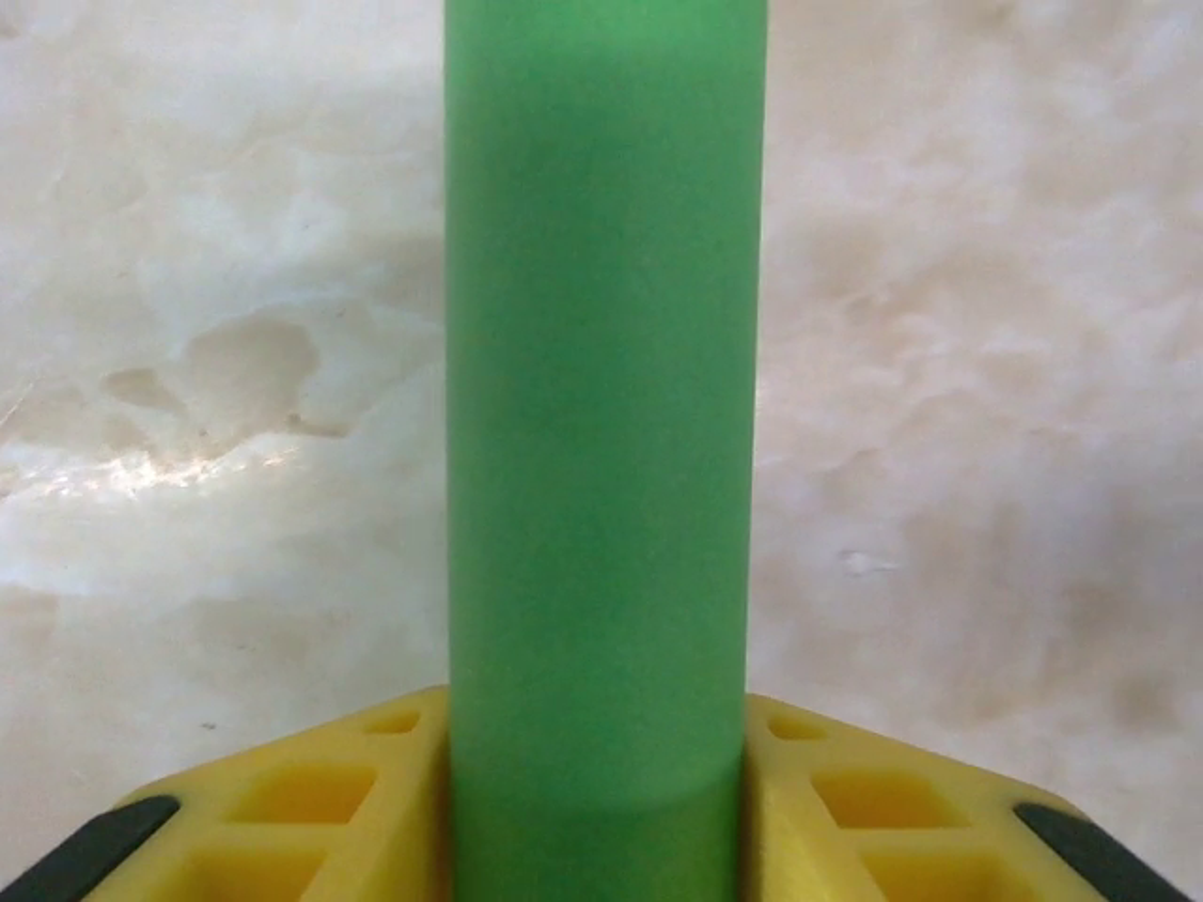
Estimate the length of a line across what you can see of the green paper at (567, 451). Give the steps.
Real size ≈ 2.8 cm
Edge pixels: (448, 451), (750, 451)
Size in pixels = 750 - 448 = 302 px
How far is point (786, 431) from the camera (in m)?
0.189
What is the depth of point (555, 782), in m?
0.065
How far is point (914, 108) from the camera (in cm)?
19.4
